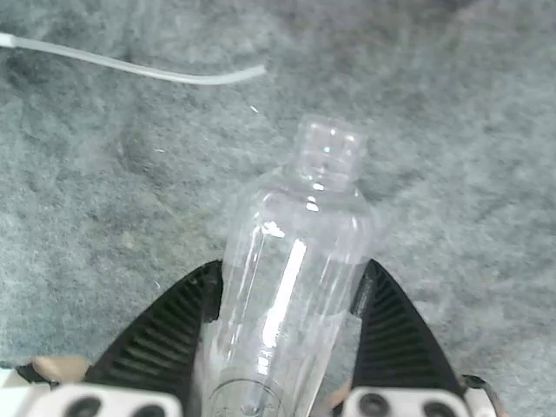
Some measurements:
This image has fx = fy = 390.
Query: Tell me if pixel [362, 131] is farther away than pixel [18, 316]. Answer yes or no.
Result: no
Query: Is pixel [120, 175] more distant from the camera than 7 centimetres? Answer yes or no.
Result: yes
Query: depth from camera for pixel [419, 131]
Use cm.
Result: Depth: 16.5 centimetres.
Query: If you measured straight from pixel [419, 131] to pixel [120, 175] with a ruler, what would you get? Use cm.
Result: Looks like 12.9 centimetres.
